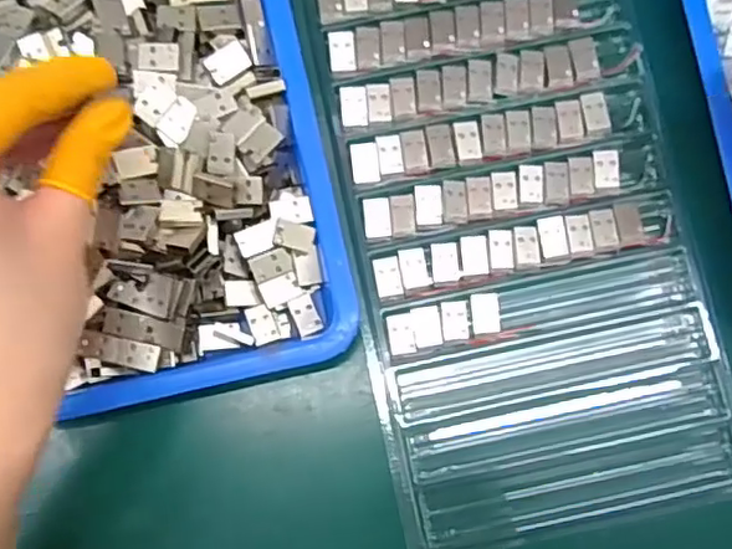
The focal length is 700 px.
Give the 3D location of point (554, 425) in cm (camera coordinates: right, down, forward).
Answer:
(8.9, 7.1, 31.6)

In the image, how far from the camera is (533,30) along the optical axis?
0.355 meters

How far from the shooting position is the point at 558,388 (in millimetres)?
321

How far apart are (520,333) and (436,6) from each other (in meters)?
0.165

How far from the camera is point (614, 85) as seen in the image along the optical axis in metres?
0.347

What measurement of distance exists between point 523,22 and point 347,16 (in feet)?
0.283

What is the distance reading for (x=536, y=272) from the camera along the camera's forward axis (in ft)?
1.079

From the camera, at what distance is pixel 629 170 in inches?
13.40

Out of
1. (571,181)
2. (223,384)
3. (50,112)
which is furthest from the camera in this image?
(571,181)

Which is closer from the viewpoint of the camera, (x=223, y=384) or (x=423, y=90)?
(x=223, y=384)

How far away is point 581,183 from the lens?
1.103ft

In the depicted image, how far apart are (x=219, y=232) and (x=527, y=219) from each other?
0.469 feet

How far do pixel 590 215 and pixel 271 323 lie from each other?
0.160 meters

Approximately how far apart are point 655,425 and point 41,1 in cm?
33.9

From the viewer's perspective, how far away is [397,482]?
0.315 m

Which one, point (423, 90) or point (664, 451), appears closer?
point (664, 451)

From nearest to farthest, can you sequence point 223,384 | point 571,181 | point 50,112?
point 50,112, point 223,384, point 571,181

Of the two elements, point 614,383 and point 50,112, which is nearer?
point 50,112

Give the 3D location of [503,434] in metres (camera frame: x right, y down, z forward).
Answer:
(0.065, 0.075, 0.317)

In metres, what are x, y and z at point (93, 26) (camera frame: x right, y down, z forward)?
(-0.120, -0.108, 0.333)

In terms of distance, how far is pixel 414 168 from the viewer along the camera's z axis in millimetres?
343

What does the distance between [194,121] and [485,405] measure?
183 mm

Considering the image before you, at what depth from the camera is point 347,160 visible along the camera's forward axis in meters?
0.344
